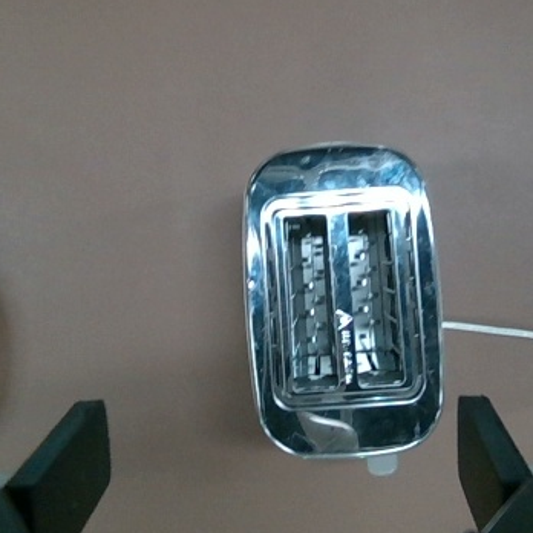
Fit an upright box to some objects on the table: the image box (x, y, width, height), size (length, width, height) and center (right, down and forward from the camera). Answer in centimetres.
silver toaster: [244, 144, 199, 329]; [26.9, 14.7, 18.6]; [7.1, 3.7, 55.9] cm

